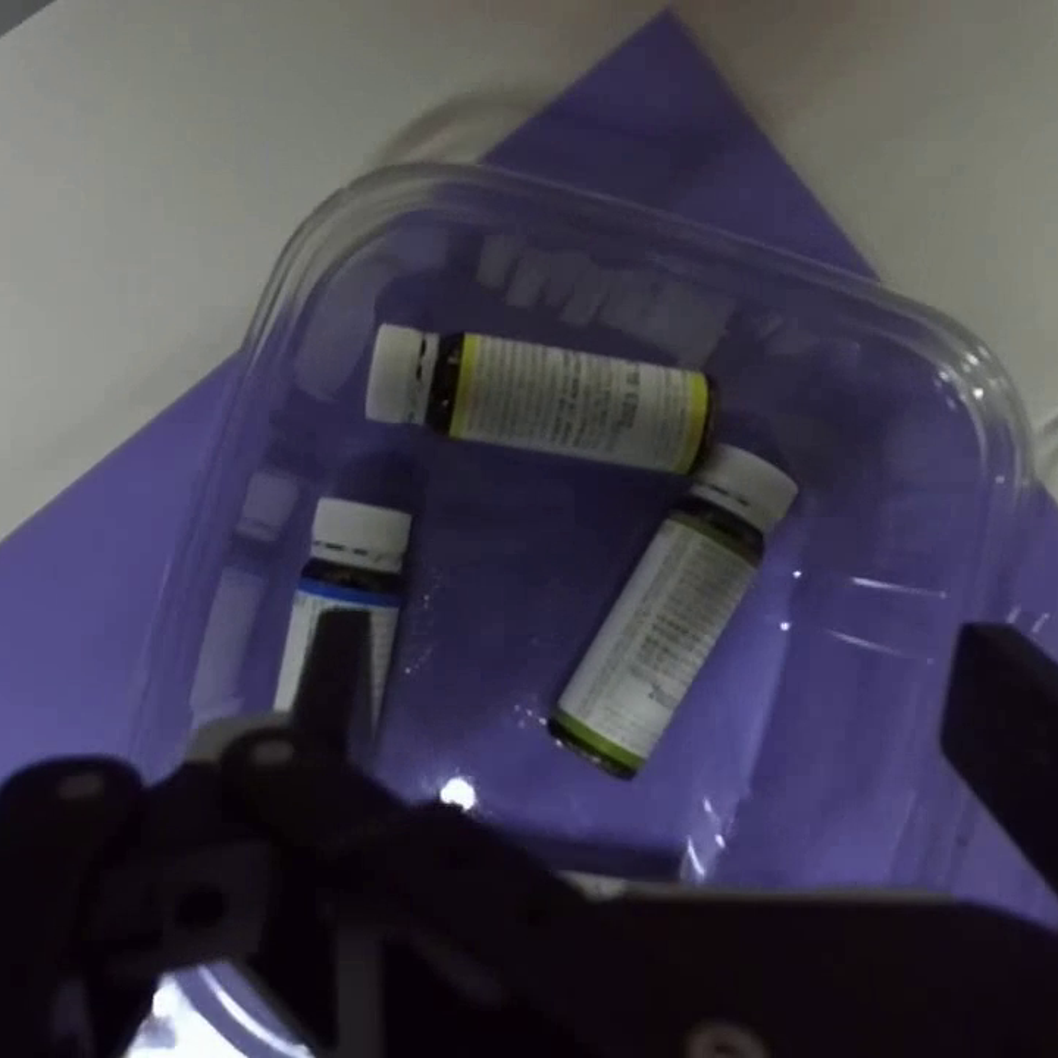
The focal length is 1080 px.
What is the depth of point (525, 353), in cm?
24.4
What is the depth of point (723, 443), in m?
0.27
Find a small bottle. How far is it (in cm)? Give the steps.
Location: (695, 570)
Endpoints: (586, 756), (761, 460)
Size in pixels = √((761 - 586)² + (756 - 460)²) = 344 px
True size ≈ 7.9 cm
Depth = focal length · true size / size in pixels = 1080 · 7.9 / 344 = 24.8 cm
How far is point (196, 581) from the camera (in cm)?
26.1
